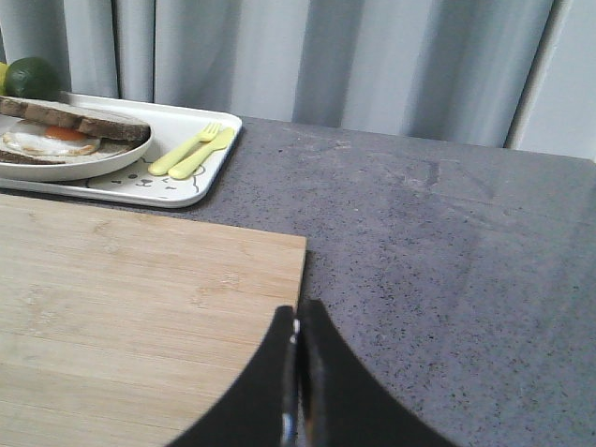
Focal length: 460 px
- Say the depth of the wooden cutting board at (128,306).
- Approximately 31.7 cm
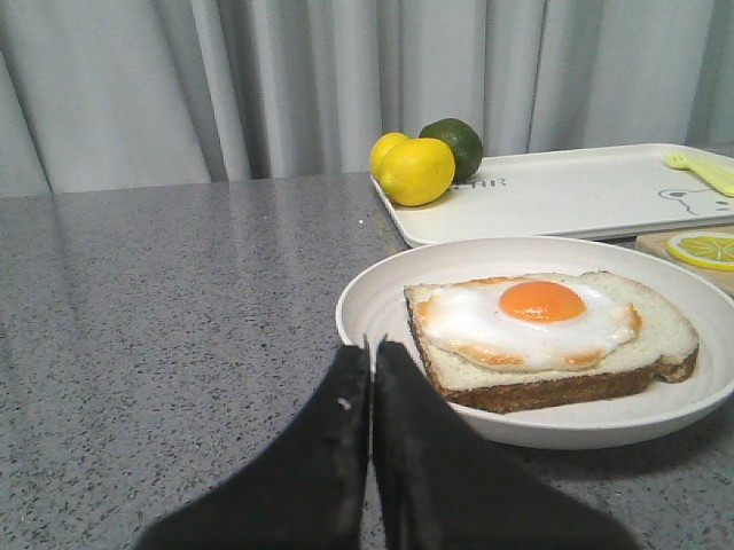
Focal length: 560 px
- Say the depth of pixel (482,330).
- Approximately 26.8 cm
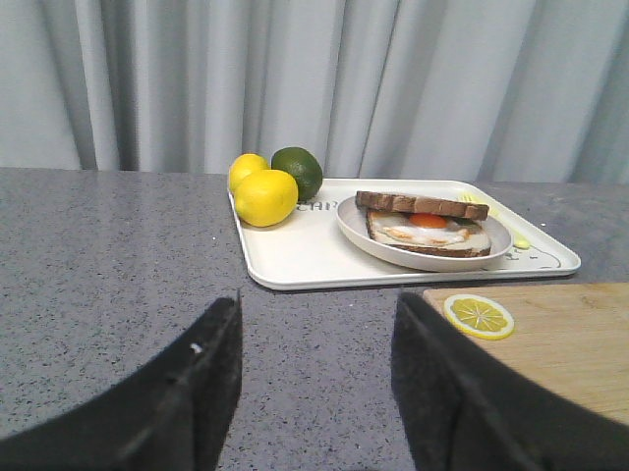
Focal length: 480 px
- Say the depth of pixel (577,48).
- Approximately 78.8 cm
